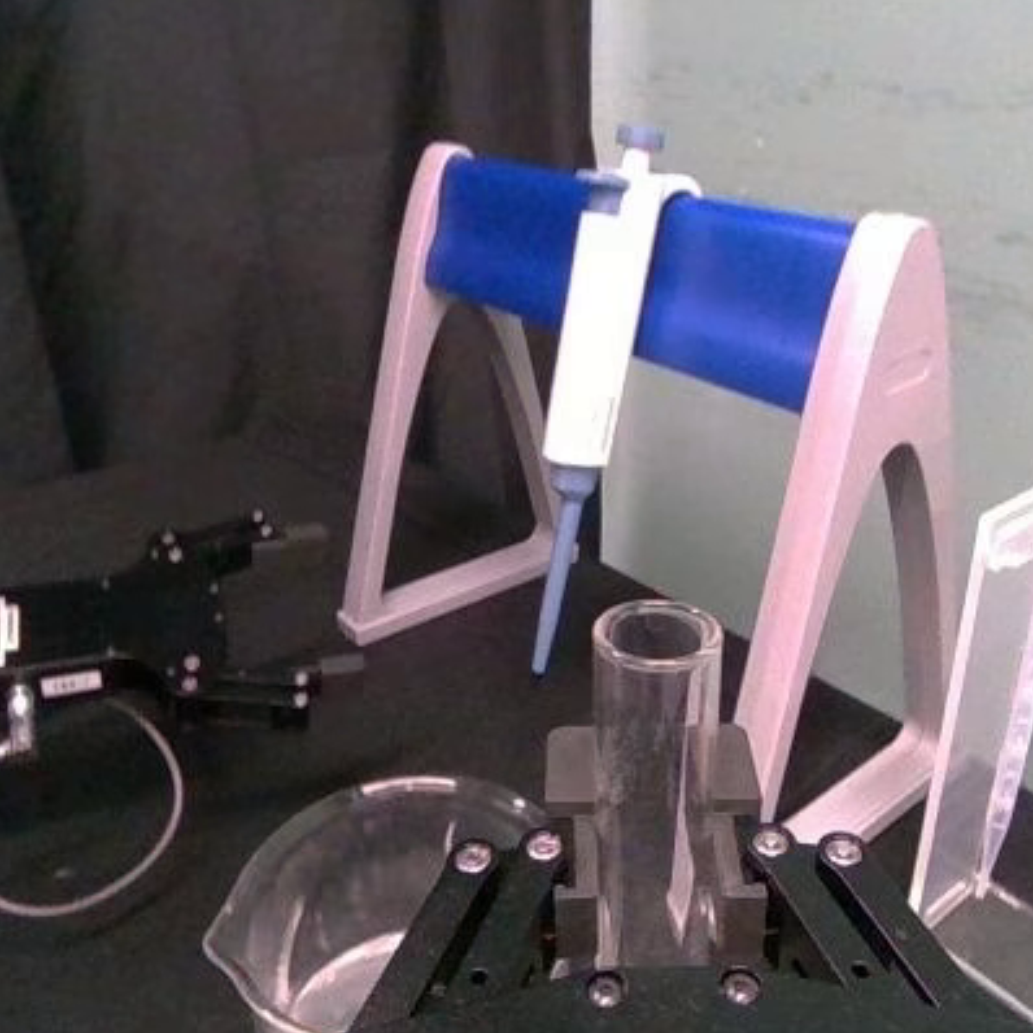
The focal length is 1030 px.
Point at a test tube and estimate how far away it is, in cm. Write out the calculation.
Position in the image: (655, 644)
Edge pixels: (598, 783), (709, 783)
Apparent size = 709 - 598 = 111 px
Real size: about 1.5 cm
Distance = focal length * real size / apparent size = 1030 * 1.5 / 111 = 13.9 cm
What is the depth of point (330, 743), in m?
0.513
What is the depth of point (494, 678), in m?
0.566
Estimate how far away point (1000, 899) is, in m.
0.410
